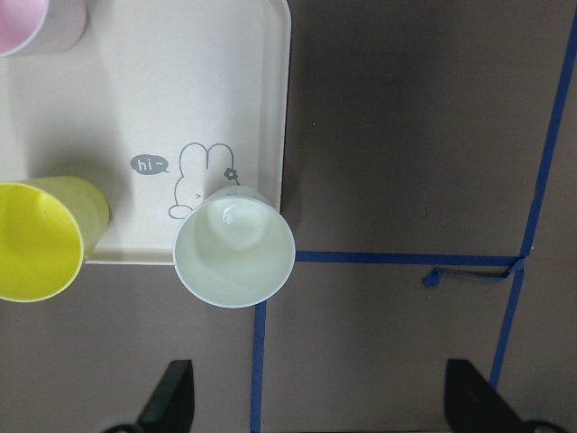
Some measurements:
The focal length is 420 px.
How much more distant than the point at (482, 73) is the point at (259, 352)? Answer in a sentence. The range offset of the point at (259, 352) beyond the point at (482, 73) is 5.1 centimeters.
For this image, determine the depth of the point at (123, 41). Answer in a sentence. From where the picture was taken, the point at (123, 41) is about 30.1 centimeters away.
Estimate the distance from the camera to the point at (370, 213). Answer in a sentence. Looking through the camera, the point at (370, 213) is about 36.0 centimeters away.
checking depth order, the point at (180, 420) or the point at (77, 376) nearer the camera? Answer in a sentence. Looking at the point at (180, 420) and the point at (77, 376), the camera sits closer to the point at (180, 420).
How much distance separates the camera from the point at (394, 79)? Answer in a sentence. From the lens, the point at (394, 79) is about 33.0 centimeters away.
